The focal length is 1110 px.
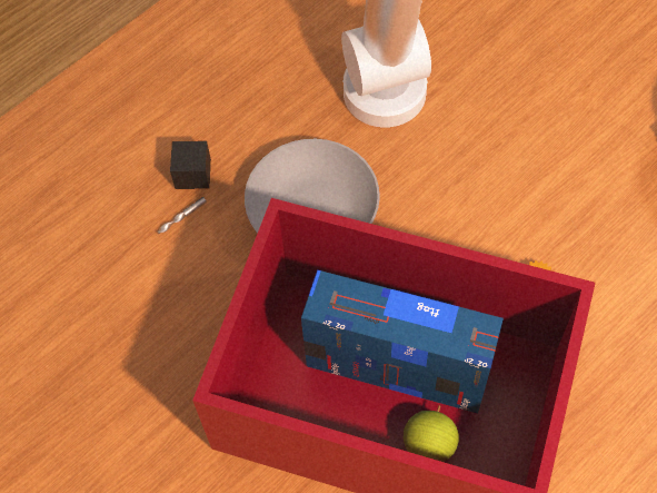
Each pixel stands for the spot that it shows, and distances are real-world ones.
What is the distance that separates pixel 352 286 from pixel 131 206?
15.19 inches

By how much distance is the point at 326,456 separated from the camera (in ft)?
3.976

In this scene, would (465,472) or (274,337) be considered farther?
(274,337)

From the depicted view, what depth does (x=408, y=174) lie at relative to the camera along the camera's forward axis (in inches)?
59.26

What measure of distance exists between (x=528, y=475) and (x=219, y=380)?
14.76 inches

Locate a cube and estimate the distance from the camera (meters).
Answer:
(190,165), 1.466 meters

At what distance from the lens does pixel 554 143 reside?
1522mm

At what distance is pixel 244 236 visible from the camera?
57.76 inches

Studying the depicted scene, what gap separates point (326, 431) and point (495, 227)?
1.417 ft

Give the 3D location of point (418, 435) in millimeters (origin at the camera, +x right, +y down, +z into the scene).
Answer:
(103, 216, 1270)

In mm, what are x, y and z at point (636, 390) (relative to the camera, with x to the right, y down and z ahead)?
(374, 174, 1354)

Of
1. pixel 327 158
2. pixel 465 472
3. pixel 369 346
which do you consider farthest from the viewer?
pixel 327 158

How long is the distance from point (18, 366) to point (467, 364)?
0.566 metres

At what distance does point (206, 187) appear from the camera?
4.920ft

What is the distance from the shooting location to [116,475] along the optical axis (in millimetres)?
1321

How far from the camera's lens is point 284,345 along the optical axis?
1390mm

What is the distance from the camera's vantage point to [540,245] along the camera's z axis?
1450 mm

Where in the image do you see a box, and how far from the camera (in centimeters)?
[399,341], 122.8 centimeters

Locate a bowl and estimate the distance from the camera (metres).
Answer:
[314, 180], 1.499 metres
